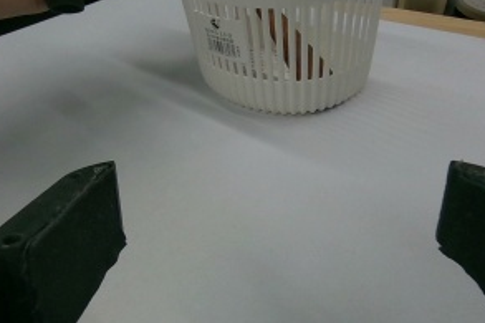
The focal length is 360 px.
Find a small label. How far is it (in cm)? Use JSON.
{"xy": [224, 37], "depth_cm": 24.5}
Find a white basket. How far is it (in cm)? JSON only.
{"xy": [287, 47], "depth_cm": 24.1}
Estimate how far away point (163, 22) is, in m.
0.459
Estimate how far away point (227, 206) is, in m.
0.212
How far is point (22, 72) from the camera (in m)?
0.385
